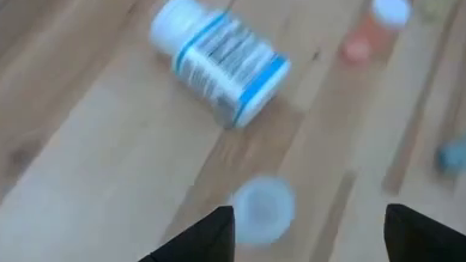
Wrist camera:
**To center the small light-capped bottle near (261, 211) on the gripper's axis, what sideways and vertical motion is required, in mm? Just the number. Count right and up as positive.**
-17, -37

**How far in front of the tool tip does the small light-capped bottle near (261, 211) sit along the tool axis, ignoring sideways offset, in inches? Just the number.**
3.0

